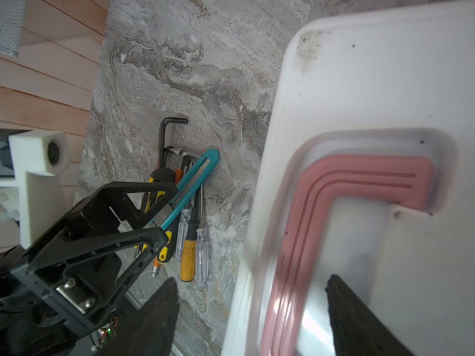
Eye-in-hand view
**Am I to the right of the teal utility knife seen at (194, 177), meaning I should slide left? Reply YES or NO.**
YES

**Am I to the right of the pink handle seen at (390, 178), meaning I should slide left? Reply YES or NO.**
NO

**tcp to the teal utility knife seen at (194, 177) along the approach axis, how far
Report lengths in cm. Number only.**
19.7

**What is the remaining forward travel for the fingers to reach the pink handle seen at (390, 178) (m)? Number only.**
0.010

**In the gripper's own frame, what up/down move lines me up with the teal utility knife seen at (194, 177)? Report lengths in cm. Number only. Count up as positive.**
-4.7

